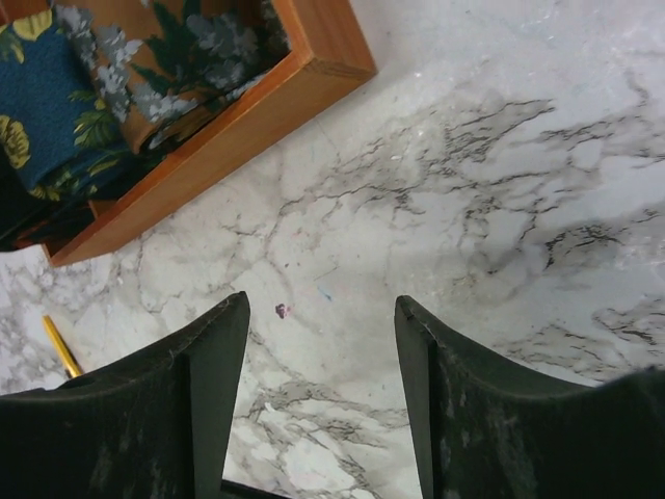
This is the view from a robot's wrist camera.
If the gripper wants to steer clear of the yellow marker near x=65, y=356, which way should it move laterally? right
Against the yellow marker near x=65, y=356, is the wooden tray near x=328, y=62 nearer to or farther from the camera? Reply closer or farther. closer
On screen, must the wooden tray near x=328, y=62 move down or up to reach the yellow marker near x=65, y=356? down
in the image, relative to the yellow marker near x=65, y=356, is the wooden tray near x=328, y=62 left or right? right
